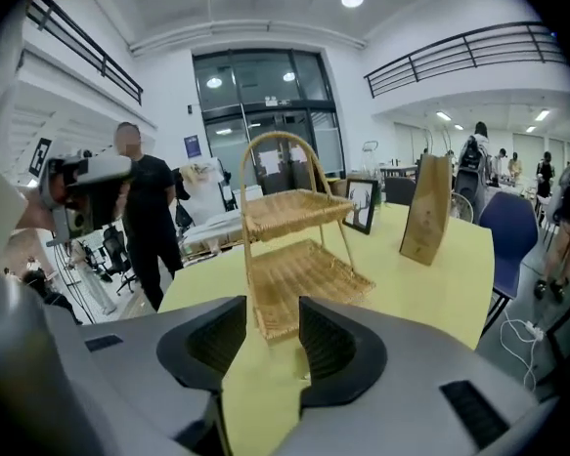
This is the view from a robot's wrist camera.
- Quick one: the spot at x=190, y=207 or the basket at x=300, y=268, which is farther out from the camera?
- The spot at x=190, y=207
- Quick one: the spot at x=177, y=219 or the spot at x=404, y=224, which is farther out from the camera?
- The spot at x=177, y=219
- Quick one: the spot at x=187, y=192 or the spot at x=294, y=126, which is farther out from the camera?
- The spot at x=294, y=126
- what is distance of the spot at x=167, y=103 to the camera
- 1.88 m
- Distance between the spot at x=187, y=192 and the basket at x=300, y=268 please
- 2.94 m
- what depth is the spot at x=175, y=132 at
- 2.15 m
